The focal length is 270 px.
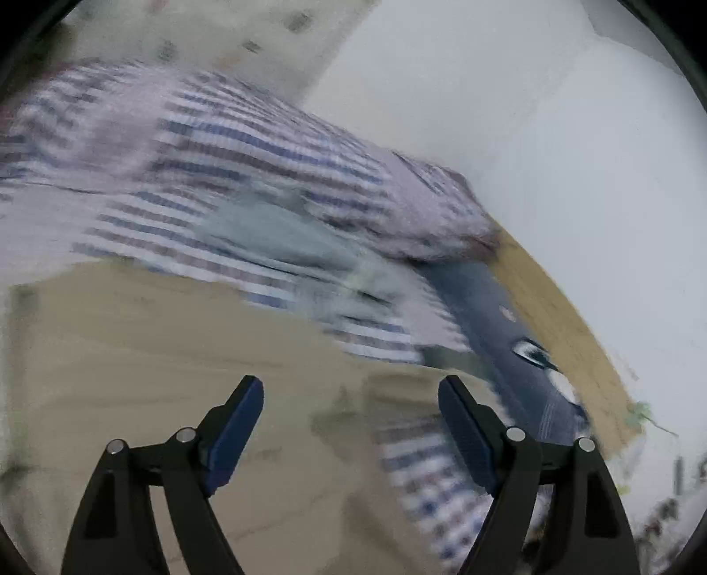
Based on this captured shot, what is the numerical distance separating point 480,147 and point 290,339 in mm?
1468

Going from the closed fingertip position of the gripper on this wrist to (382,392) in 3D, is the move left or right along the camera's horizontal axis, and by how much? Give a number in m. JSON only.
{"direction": "right", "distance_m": 0.048}

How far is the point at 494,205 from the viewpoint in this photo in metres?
1.268

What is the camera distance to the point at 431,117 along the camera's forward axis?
1.003 metres

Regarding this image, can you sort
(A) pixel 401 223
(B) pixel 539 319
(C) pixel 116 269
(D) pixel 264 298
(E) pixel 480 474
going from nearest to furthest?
1. (E) pixel 480 474
2. (C) pixel 116 269
3. (D) pixel 264 298
4. (A) pixel 401 223
5. (B) pixel 539 319

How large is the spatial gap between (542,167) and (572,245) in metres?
0.480

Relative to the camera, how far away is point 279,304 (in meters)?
0.440

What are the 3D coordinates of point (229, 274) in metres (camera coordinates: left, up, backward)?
(0.197, 0.053, -0.419)

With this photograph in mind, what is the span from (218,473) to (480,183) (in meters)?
1.717

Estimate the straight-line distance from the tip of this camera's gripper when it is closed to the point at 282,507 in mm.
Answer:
200

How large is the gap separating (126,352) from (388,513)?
1.181ft

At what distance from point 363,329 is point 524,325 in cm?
69.9

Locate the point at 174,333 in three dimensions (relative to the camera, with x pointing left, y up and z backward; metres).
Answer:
(0.213, -0.032, -0.285)

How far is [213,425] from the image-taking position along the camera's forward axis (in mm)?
73

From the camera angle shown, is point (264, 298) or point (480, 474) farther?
point (264, 298)

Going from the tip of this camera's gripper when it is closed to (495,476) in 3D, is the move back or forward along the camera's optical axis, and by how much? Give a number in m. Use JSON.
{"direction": "back", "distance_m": 0.073}

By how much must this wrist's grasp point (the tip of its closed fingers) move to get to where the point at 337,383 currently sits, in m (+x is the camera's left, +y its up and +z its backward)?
(0.013, -0.060, -0.199)

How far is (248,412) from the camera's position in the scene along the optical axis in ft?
0.297

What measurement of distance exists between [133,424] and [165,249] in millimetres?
288

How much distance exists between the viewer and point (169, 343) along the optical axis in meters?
0.273

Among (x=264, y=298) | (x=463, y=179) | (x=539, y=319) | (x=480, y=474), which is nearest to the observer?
(x=480, y=474)

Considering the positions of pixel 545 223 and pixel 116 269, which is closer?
pixel 116 269

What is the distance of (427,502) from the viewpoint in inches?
12.53

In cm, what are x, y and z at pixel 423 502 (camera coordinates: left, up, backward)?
(-11.1, -28.9, -31.5)

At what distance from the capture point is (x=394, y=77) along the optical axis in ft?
2.706

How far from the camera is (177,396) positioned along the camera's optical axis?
0.777ft
